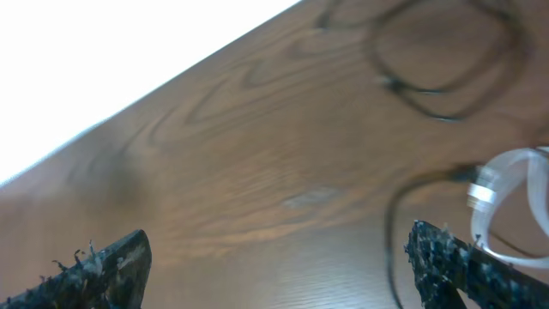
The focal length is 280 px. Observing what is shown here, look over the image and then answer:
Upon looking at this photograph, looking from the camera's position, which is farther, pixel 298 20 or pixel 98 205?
pixel 98 205

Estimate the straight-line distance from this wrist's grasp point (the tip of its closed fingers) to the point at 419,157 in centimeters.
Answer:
31.1

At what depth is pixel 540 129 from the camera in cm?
29.6

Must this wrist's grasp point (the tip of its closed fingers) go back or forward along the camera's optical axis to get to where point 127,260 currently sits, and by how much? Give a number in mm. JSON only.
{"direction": "back", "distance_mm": 17}

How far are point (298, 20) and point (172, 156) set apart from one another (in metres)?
0.33

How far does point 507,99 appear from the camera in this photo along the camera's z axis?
1.028 feet

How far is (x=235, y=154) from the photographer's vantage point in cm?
46.9

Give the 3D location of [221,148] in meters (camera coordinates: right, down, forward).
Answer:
(-0.087, -0.007, 0.484)

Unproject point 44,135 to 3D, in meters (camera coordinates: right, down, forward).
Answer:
(-0.536, -0.042, 0.649)

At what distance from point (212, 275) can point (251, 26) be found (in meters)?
0.43

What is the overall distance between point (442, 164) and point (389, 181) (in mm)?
63

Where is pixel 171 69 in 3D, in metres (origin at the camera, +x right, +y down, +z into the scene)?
(-0.196, -0.163, 0.544)

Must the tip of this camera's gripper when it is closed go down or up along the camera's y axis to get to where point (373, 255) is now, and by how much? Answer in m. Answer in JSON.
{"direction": "down", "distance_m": 0.095}

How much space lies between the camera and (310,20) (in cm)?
44.4

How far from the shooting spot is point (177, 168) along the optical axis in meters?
0.52

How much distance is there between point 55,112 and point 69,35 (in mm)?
246

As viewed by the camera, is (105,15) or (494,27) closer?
(494,27)

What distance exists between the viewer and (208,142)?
0.50 meters

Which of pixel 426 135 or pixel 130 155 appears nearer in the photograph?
pixel 426 135

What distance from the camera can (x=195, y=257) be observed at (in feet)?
1.56

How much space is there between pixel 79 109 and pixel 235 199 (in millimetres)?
411

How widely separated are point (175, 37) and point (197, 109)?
12.8cm

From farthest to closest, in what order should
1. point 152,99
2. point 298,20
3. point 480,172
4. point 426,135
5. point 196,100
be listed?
point 152,99 → point 196,100 → point 298,20 → point 426,135 → point 480,172

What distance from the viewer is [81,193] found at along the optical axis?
0.65 m

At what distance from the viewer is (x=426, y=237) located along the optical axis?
0.08 m

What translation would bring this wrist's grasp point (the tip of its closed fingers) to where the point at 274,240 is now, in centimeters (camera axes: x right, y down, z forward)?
(0.3, 9.6, 32.0)

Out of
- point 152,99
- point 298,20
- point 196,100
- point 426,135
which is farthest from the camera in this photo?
point 152,99
